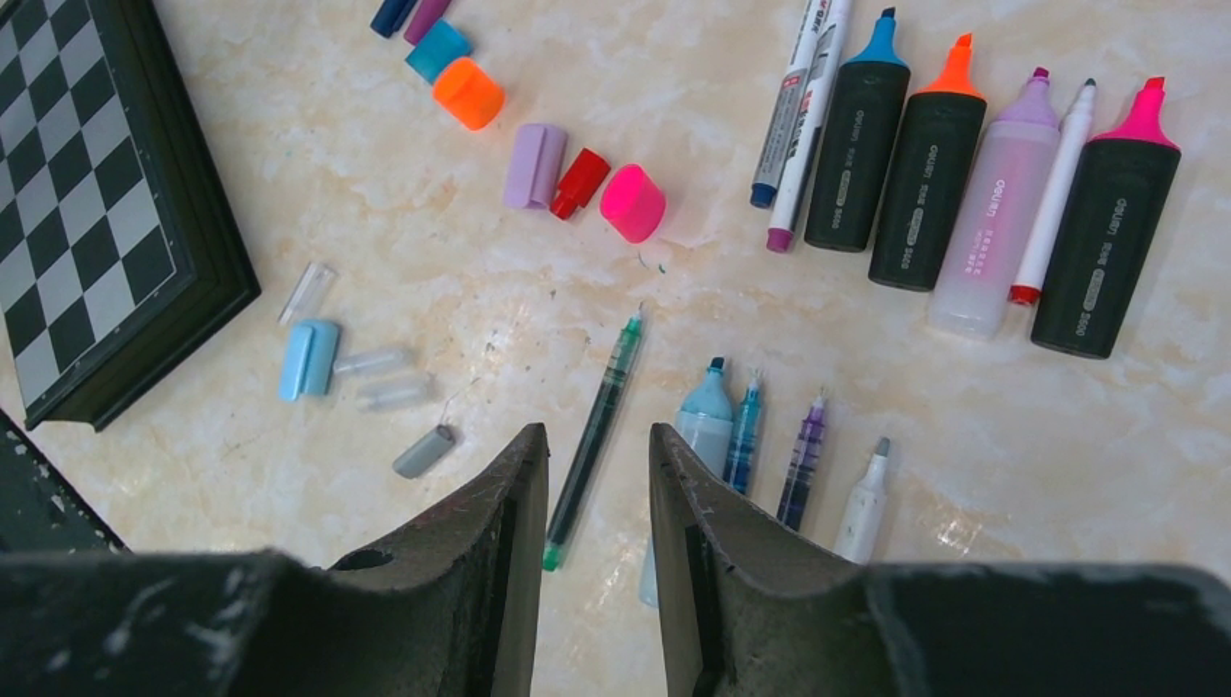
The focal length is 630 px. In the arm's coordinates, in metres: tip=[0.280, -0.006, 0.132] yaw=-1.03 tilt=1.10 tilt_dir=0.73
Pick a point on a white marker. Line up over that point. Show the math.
White marker: pixel (813, 108)
Spot straight below the gripper: (705, 456)
Error right in the image ~ 0.052 m
Error up in the image ~ 0.140 m
Image right, in the arm's axes = (cos(yaw), sin(yaw)) = (cos(-1.03), sin(-1.03)) = (0.515, -0.857)
Image up, in the arm's axes = (-sin(yaw), cos(yaw)) = (0.857, 0.515)
Move = error right * image right + error up * image up = 0.052 * (0.515, -0.857) + 0.140 * (0.857, 0.515) = (0.147, 0.028) m
Goal = tip + move = (0.280, -0.006) + (0.147, 0.028) = (0.427, 0.022) m
Distance to move = sqrt(0.147**2 + 0.028**2) = 0.150 m
Lined up before the move (within 0.02 m)? 0.150 >= 0.02, so no
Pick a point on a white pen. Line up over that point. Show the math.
White pen: pixel (1079, 119)
Spot straight below the gripper: (705, 456)
Error right in the image ~ 0.143 m
Error up in the image ~ 0.118 m
Image right, in the arm's axes = (cos(yaw), sin(yaw)) = (cos(-1.03), sin(-1.03)) = (0.515, -0.857)
Image up, in the arm's axes = (-sin(yaw), cos(yaw)) = (0.857, 0.515)
Move = error right * image right + error up * image up = 0.143 * (0.515, -0.857) + 0.118 * (0.857, 0.515) = (0.175, -0.062) m
Goal = tip + move = (0.280, -0.006) + (0.175, -0.062) = (0.455, -0.068) m
Distance to move = sqrt(0.175**2 + (-0.062)**2) = 0.186 m
Lined up before the move (within 0.02 m)? 0.186 >= 0.02, so no
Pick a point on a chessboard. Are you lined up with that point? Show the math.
Chessboard: pixel (125, 269)
Spot straight below the gripper: (705, 456)
Error right in the image ~ -0.329 m
Error up in the image ~ 0.107 m
Image right, in the arm's axes = (cos(yaw), sin(yaw)) = (cos(-1.03), sin(-1.03)) = (0.515, -0.857)
Image up, in the arm's axes = (-sin(yaw), cos(yaw)) = (0.857, 0.515)
Move = error right * image right + error up * image up = -0.329 * (0.515, -0.857) + 0.107 * (0.857, 0.515) = (-0.078, 0.337) m
Goal = tip + move = (0.280, -0.006) + (-0.078, 0.337) = (0.202, 0.331) m
Distance to move = sqrt((-0.078)**2 + 0.337**2) = 0.346 m
Lined up (within 0.02 m)? 0.346 >= 0.02, so no
